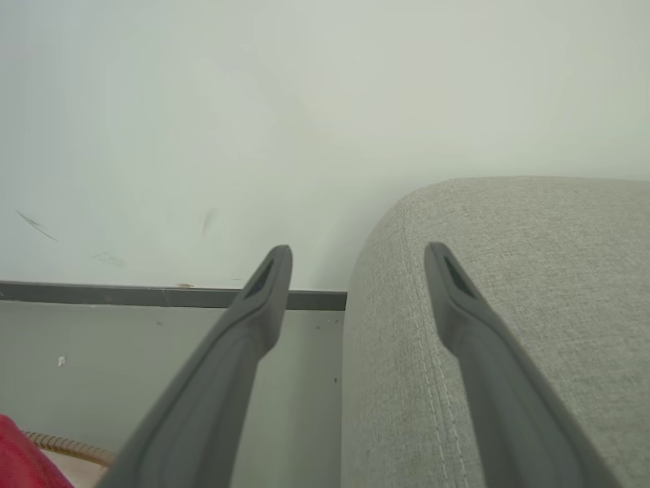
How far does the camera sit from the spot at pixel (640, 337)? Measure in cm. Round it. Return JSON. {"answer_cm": 14}
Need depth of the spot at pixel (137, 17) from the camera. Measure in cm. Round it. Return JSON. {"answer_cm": 31}
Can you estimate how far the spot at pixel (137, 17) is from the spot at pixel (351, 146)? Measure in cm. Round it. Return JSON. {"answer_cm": 24}
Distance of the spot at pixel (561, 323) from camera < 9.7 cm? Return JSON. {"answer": false}
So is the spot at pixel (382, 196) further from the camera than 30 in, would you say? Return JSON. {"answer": false}
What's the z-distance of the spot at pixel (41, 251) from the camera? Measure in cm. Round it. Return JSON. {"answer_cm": 53}
